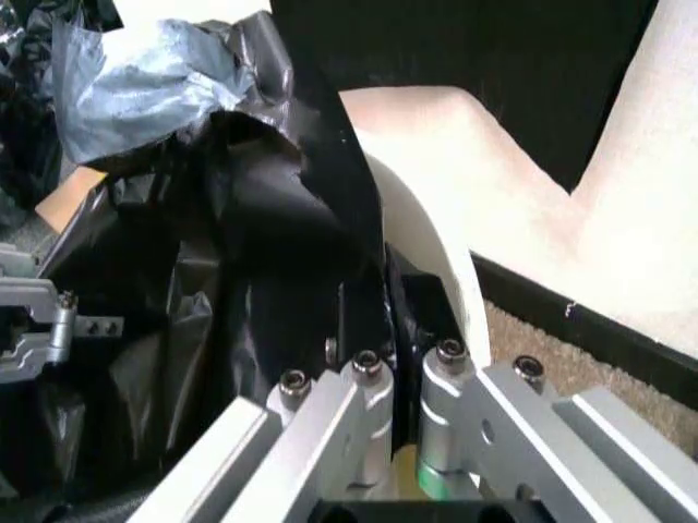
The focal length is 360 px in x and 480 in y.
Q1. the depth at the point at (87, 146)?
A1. 16.7 cm, roughly.

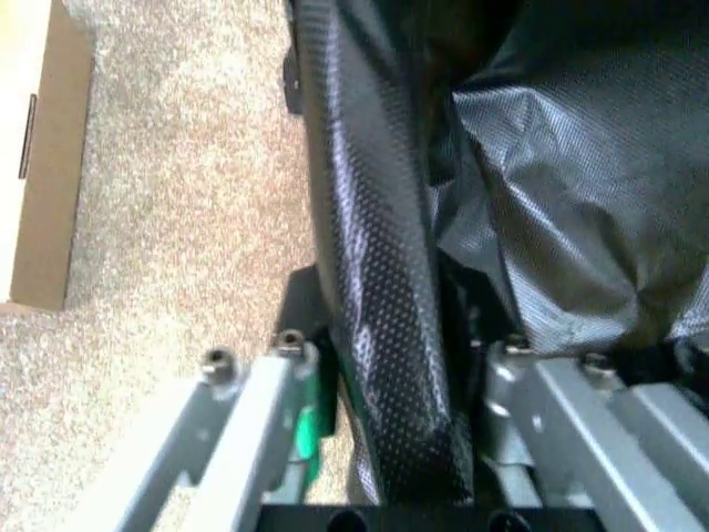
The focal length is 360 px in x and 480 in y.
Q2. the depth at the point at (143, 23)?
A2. 35.1 cm, roughly.

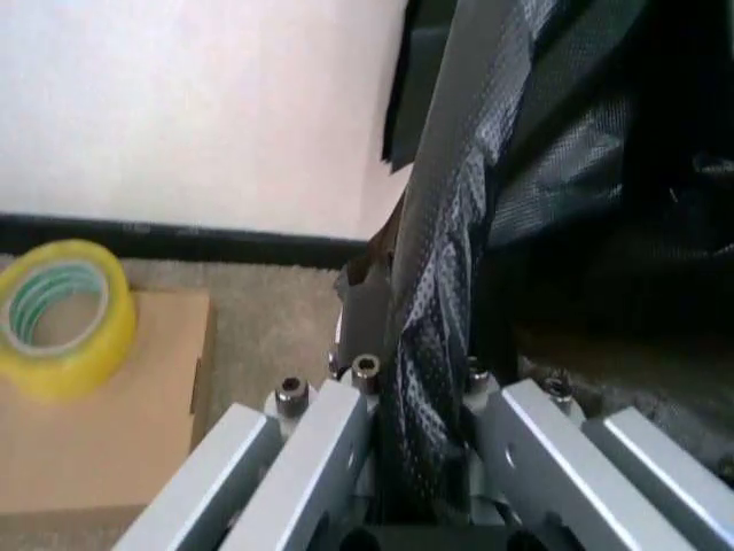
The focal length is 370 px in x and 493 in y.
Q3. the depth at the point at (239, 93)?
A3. 39.9 cm, roughly.

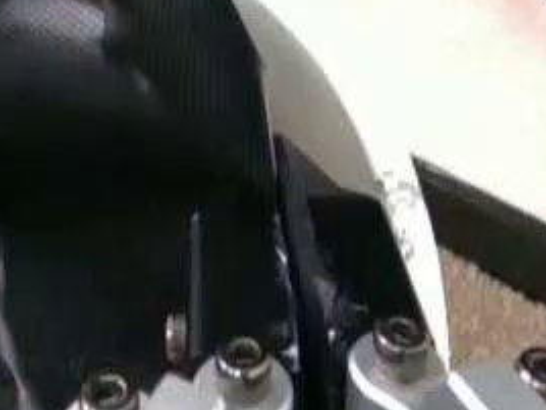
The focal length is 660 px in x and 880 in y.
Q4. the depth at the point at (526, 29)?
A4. 36.8 cm, roughly.

